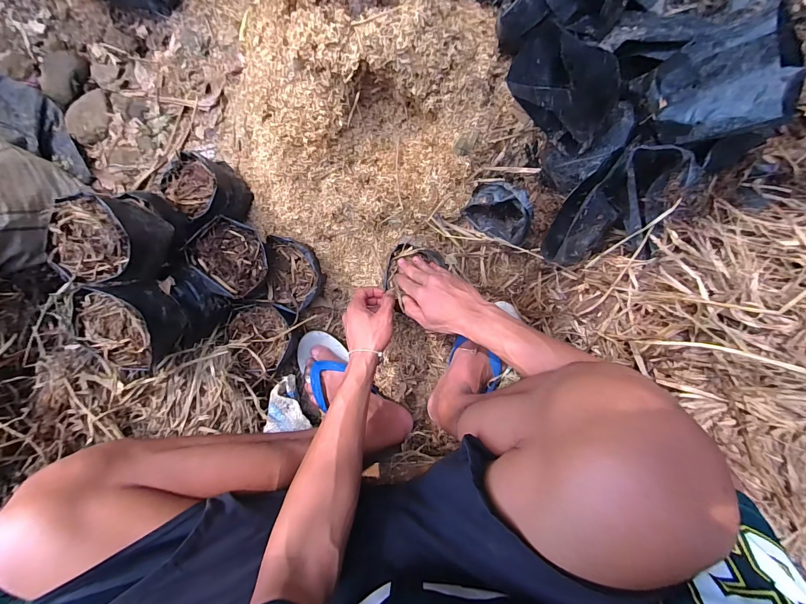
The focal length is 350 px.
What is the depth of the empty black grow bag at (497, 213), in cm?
57.6
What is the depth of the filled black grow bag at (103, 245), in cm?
50.3
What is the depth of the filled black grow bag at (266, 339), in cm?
63.9
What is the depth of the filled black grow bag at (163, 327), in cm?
55.0
